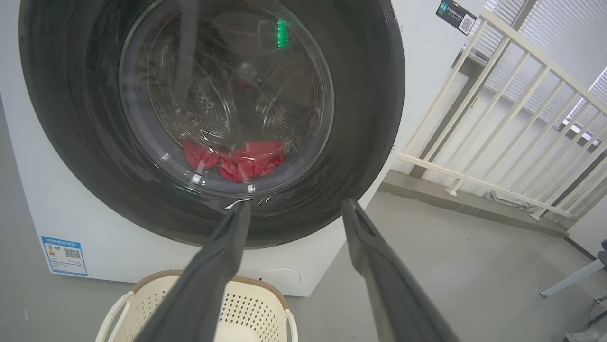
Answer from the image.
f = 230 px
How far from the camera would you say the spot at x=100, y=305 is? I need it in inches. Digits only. 17.8
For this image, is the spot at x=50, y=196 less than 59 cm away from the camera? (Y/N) Y.
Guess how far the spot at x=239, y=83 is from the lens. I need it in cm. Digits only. 37.4
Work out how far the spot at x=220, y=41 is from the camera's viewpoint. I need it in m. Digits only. 0.322
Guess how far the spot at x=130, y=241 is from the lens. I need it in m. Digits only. 0.426
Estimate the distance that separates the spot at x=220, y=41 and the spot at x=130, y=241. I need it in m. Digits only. 0.390
